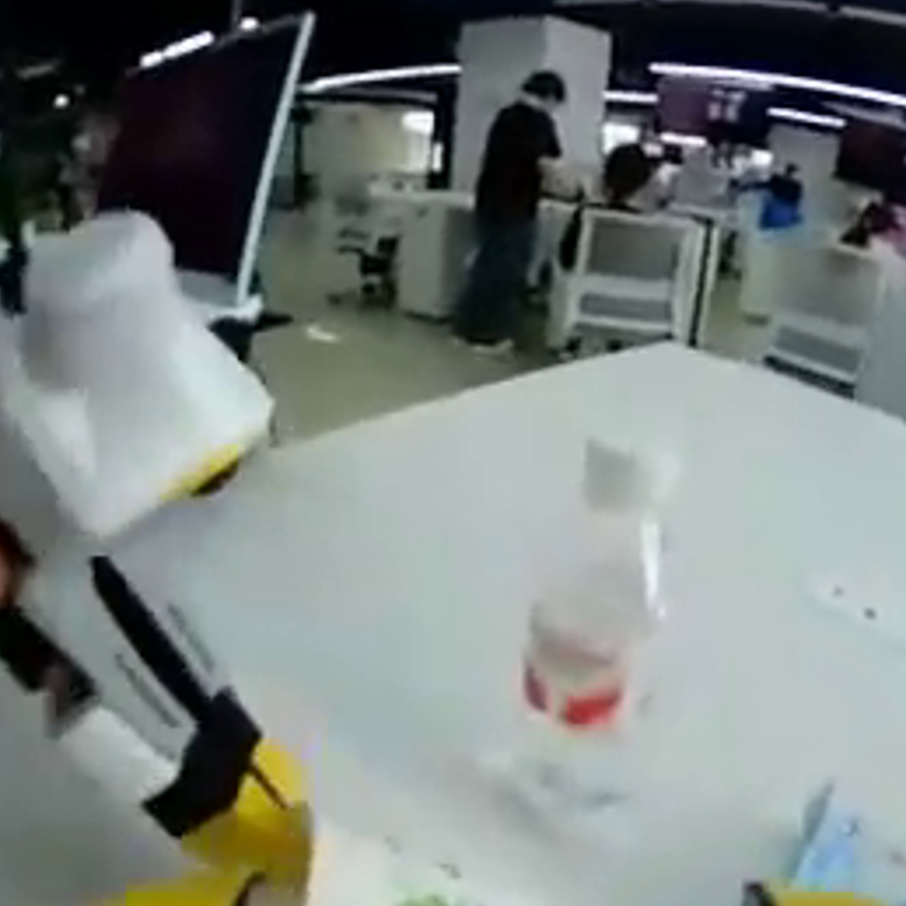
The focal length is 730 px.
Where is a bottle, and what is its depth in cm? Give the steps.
Pixel: (596, 610)
Edges: (531, 619), (647, 642)
Size in pixels = √((647 − 531)² + (642 − 619)²) = 118 px
True size ≈ 4.6 cm
Distance = focal length × true size / size in pixels = 730 × 4.6 / 118 = 28.5 cm
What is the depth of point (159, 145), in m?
0.564
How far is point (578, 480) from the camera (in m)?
0.644
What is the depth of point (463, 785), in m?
0.341
